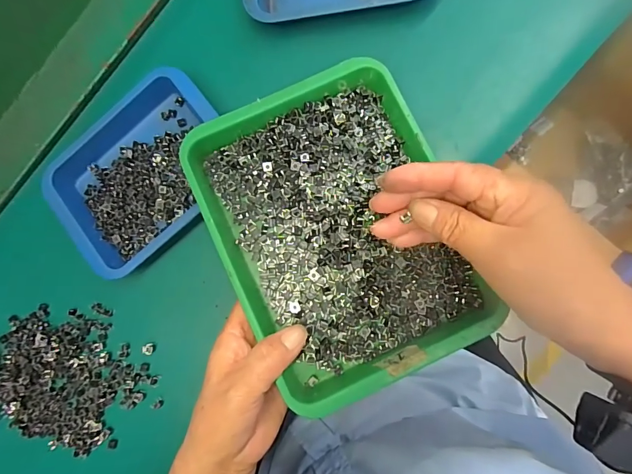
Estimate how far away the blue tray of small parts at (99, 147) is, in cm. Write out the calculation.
Edges: (68, 235), (211, 105)
True size ≈ 16.2 cm
Size in the image = √((211 − 68)² + (235 − 105)²) = 193 px
Focal length ≈ 380 px
Depth = focal length × true size ÷ size in the image = 380 × 16.2 ÷ 193 = 31.9 cm
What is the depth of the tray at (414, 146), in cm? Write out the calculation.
Edges: (268, 95), (403, 375)
True size ≈ 22.1 cm
Size in the image = √((403 − 268)² + (375 − 95)²) = 311 px
Depth = focal length × true size ÷ size in the image = 380 × 22.1 ÷ 311 = 27.0 cm
